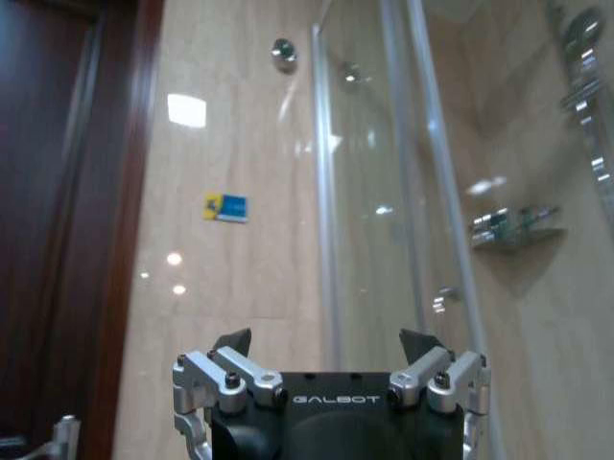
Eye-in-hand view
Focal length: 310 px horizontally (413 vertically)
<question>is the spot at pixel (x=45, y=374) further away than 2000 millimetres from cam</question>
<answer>Nope</answer>
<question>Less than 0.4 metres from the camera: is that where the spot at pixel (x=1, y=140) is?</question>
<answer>Nope</answer>
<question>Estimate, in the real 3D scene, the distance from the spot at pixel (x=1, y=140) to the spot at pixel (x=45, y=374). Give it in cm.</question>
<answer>51.1 centimetres</answer>
